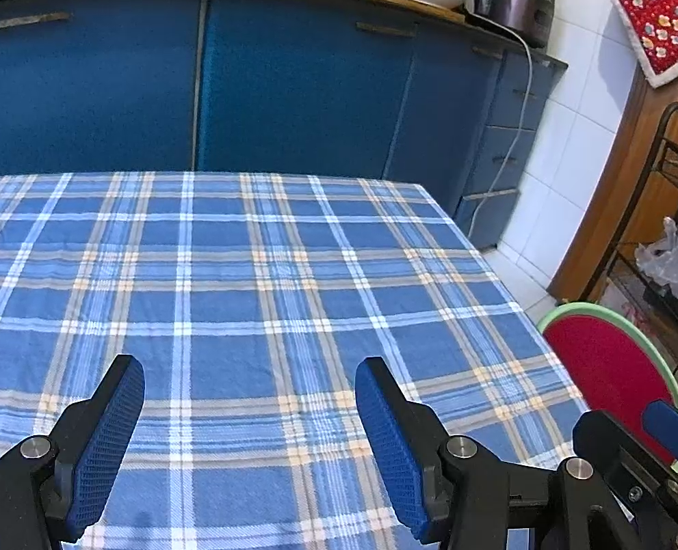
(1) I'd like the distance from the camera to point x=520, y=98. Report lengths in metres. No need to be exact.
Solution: about 1.17 metres
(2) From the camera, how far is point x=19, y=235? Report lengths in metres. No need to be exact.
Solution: about 0.32 metres
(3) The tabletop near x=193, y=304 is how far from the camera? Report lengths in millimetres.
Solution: about 311 millimetres
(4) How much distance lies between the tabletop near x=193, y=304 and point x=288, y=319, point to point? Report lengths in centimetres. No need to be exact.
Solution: about 7 centimetres
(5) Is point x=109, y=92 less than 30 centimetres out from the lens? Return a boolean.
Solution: false
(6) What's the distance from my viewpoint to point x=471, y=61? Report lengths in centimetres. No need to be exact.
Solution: about 95 centimetres
